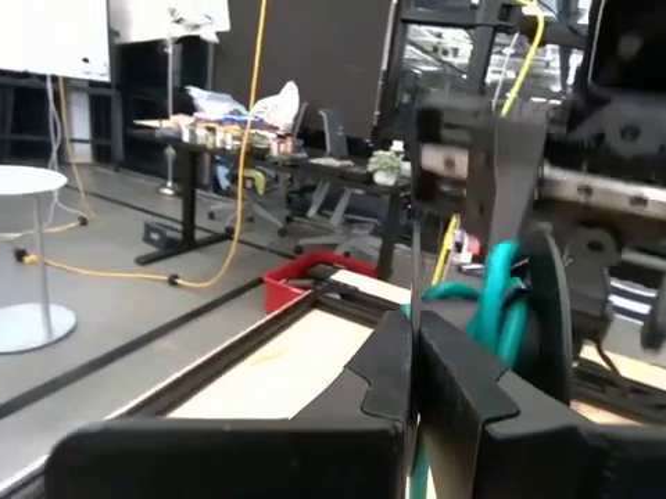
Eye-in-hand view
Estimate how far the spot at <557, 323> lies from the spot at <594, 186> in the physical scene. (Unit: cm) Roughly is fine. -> 10
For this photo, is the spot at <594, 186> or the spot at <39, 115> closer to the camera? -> spot at <594, 186>
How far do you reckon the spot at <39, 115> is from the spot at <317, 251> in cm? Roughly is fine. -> 294
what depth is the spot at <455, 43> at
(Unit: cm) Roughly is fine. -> 328
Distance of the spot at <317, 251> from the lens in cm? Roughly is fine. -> 313
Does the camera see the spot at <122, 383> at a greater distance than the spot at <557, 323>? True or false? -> true
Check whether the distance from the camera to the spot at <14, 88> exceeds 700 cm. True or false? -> false
